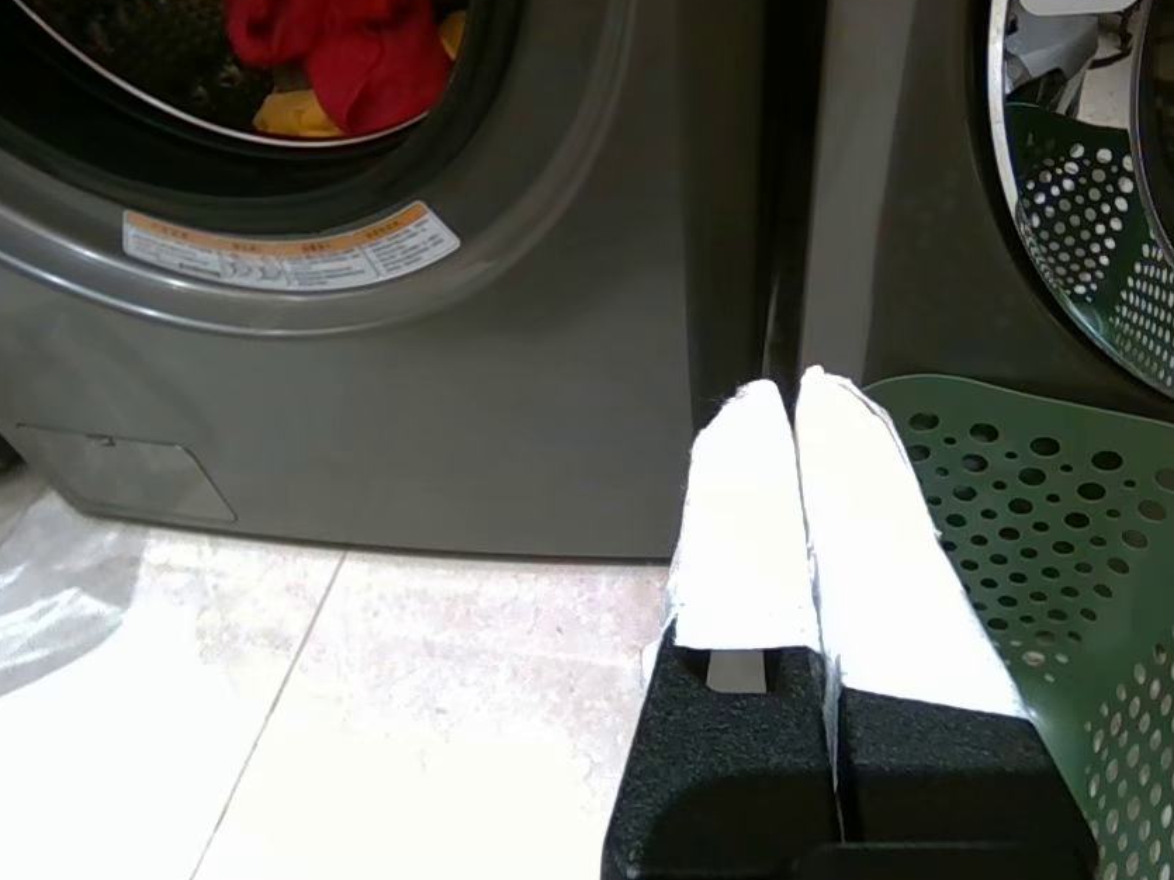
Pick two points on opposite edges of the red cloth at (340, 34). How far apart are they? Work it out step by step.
True span ≈ 15.1 cm
Edge pixels: (228, 34), (437, 34)
Span in the image = 437 - 228 = 209 px
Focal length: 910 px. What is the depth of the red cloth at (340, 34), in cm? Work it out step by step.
Distance from the camera = focal length * true span / span in the image = 910 * 15.1 / 209 = 65.7 cm
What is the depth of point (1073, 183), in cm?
45.7
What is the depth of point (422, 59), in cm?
69.9
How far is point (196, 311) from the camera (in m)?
0.64
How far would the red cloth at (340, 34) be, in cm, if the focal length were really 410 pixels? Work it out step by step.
Distance from the camera = focal length * true span / span in the image = 410 * 15.1 / 209 = 29.6 cm
